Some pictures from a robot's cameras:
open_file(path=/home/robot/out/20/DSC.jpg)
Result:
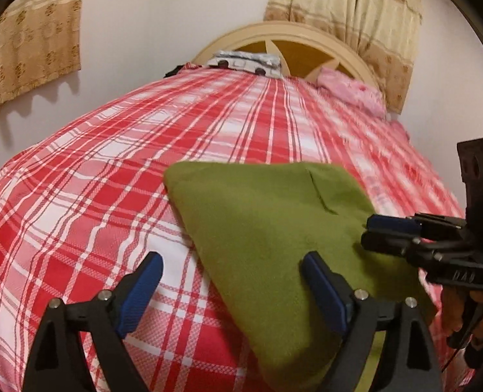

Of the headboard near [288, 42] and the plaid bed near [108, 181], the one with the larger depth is the headboard.
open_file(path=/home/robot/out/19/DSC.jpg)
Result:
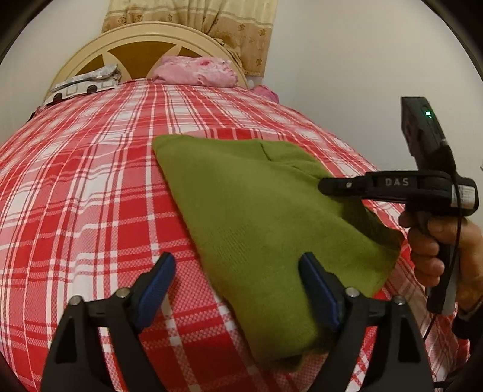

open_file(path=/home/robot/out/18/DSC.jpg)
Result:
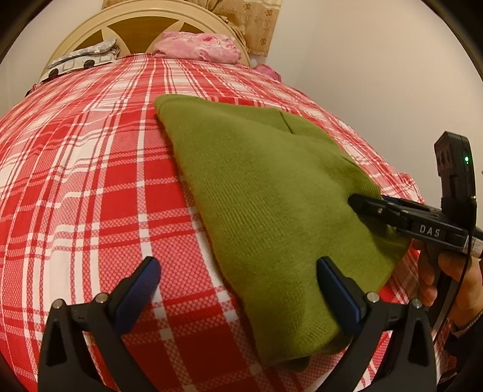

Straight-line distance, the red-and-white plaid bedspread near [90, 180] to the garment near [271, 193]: 171 millimeters.
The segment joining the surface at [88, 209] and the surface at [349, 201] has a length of 248 millimeters.
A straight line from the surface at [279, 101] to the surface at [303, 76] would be 1696 millimeters long.
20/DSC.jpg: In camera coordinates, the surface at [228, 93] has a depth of 617 millimeters.
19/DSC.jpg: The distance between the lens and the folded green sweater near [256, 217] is 141 millimeters.
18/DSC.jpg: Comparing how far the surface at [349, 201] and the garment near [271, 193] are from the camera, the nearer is the garment near [271, 193].
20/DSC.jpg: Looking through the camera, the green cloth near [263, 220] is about 152 millimeters away.
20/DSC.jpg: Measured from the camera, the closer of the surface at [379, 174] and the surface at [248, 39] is the surface at [379, 174].
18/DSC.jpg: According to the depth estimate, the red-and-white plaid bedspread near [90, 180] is 141 millimeters from the camera.
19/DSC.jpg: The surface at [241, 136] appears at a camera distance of 361 millimeters.
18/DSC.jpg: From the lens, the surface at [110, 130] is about 195 millimeters away.
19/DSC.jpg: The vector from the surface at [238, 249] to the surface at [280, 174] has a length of 113 millimeters.
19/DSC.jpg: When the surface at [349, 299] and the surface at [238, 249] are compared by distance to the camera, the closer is the surface at [349, 299].
